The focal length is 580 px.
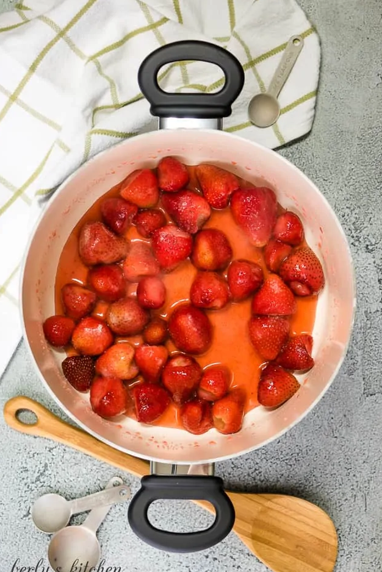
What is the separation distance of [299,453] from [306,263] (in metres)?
0.29

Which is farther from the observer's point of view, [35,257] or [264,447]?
[264,447]

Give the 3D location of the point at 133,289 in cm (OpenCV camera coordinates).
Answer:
(-8, 0, 75)

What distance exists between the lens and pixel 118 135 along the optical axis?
75 cm

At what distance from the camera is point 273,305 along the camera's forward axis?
724 millimetres

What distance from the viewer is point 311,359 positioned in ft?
2.46

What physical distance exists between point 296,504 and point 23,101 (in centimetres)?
68

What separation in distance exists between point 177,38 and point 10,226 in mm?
341

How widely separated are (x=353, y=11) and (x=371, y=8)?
0.09 ft

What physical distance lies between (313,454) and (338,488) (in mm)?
64

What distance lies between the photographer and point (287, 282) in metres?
0.75

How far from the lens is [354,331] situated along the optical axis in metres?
0.84

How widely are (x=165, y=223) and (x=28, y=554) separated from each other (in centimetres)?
54

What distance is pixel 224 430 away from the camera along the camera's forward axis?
2.42 feet

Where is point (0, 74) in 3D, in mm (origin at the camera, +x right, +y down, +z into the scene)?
(-252, -282, 766)

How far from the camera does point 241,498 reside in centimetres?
82

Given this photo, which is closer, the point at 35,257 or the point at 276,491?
the point at 35,257

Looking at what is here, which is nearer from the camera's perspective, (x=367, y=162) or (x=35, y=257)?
(x=35, y=257)

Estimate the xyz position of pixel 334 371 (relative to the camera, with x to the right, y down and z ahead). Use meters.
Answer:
(0.17, 0.10, 0.68)

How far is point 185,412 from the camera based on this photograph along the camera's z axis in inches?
29.0

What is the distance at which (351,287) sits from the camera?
678 millimetres
